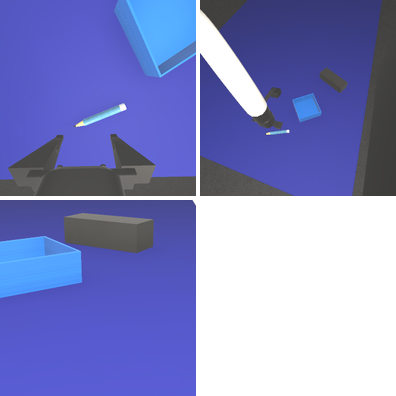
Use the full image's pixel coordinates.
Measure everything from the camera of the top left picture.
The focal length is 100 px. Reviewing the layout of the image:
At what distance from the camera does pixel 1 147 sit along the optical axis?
0.692 ft

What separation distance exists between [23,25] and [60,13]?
60 mm

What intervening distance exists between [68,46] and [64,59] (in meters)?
0.021

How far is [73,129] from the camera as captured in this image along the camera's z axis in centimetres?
20.7

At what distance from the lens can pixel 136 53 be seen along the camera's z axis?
164mm

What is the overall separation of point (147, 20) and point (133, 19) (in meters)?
0.050

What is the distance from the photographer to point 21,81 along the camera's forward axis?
0.171 meters

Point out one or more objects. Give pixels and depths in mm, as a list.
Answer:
- marker [102,115]: 187 mm
- tray [168,21]: 157 mm

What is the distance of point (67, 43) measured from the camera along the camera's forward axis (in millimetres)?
158

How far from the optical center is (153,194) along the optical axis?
1519mm

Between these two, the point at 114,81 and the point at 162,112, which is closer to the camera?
the point at 114,81

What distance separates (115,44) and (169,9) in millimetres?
87

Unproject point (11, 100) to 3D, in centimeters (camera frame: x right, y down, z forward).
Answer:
(-16.8, 0.5, 17.9)

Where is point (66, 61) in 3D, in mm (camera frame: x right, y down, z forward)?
(-54, -61, 166)

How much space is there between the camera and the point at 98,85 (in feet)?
0.596

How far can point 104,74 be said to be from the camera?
17.6cm

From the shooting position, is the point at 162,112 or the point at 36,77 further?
the point at 162,112
